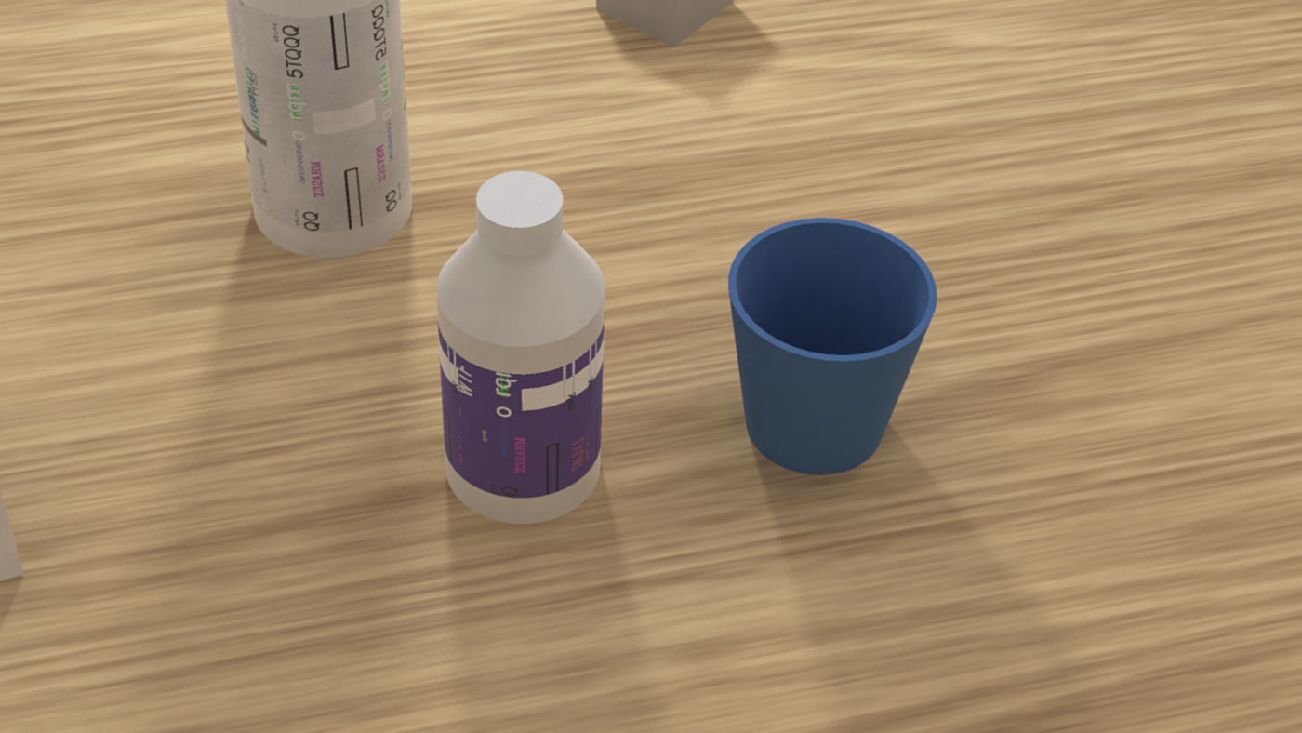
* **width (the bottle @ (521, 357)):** 6 cm
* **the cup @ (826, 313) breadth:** 7 cm
